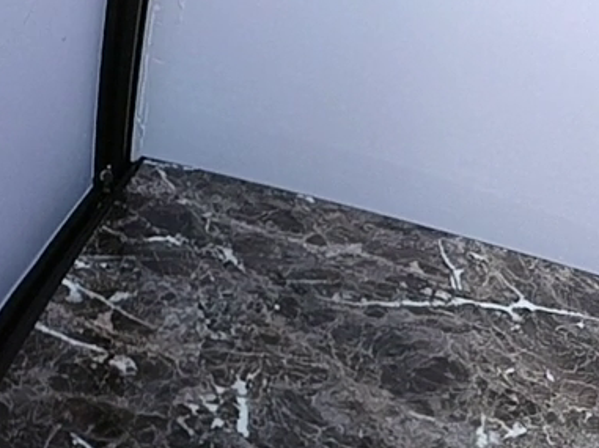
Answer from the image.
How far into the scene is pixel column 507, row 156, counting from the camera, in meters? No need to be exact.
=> About 0.49 meters.
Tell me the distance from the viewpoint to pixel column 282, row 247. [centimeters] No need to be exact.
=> 42 centimeters.
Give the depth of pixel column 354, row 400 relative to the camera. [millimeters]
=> The depth is 307 millimeters.
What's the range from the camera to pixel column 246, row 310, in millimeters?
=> I'd estimate 350 millimeters.
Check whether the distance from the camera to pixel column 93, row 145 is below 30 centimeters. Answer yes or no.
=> no
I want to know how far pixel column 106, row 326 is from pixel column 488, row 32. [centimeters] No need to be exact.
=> Around 39 centimeters.
